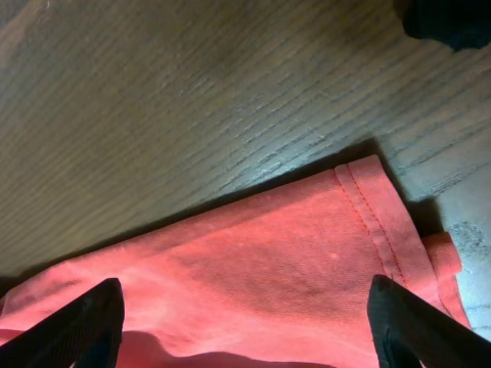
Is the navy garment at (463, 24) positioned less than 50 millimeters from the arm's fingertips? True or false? False
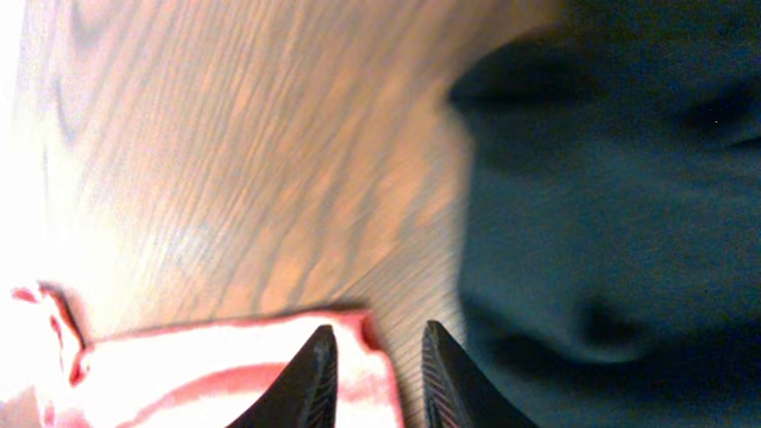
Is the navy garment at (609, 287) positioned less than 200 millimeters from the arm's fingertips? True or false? True
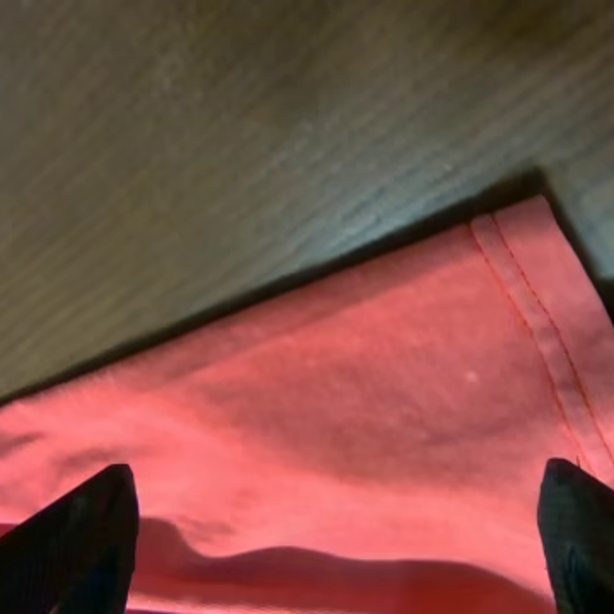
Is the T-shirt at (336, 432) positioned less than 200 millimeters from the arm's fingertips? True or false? True
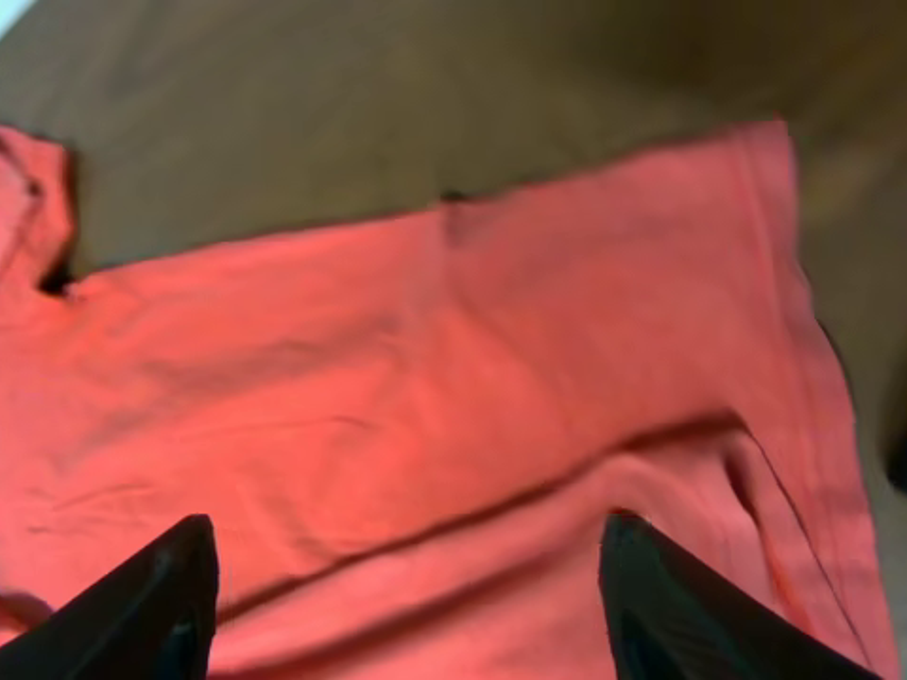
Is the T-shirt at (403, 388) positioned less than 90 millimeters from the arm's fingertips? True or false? False
